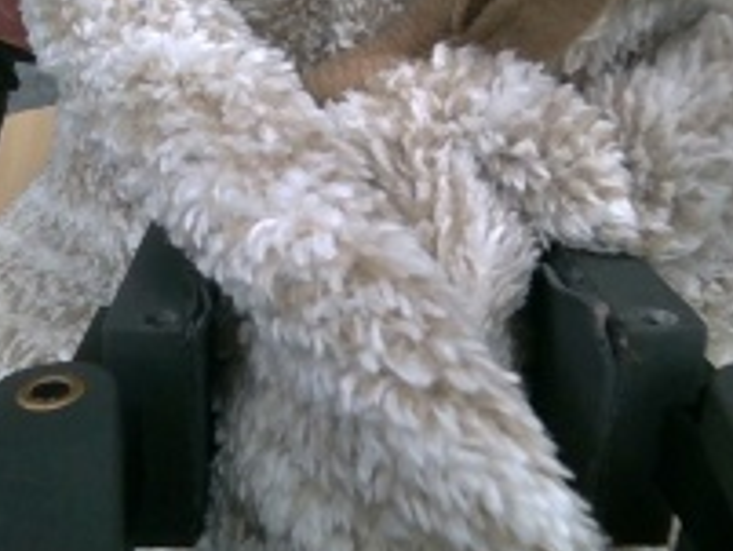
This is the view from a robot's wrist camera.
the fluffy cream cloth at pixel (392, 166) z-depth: 84 millimetres
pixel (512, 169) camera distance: 85 millimetres
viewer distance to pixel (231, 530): 81 millimetres
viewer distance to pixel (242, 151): 78 millimetres
